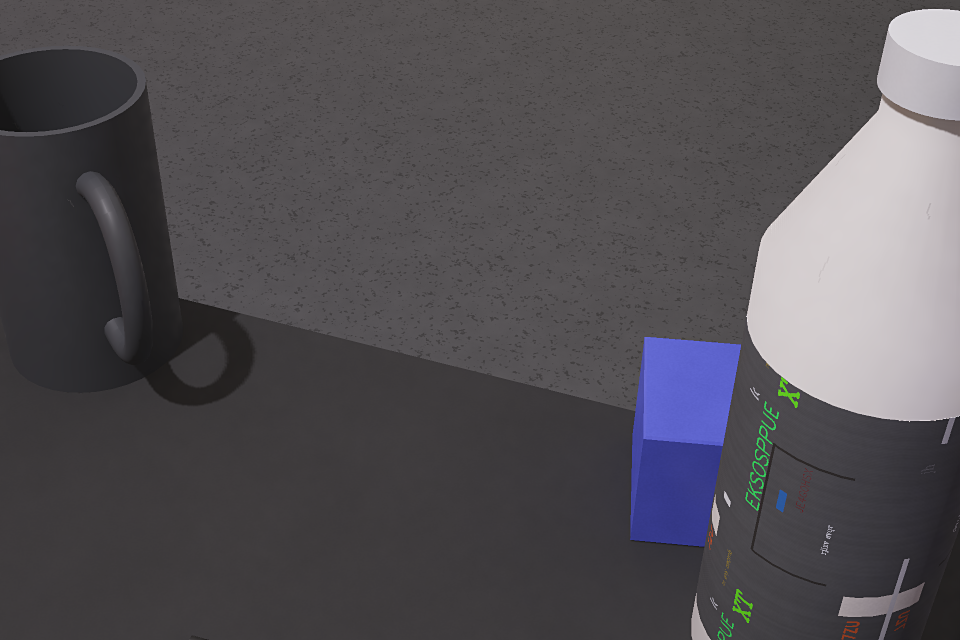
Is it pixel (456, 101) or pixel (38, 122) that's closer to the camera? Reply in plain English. Pixel (38, 122), it seems.
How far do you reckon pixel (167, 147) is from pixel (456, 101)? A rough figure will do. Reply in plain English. My estimate is 19 in.
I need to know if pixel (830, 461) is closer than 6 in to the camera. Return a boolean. False
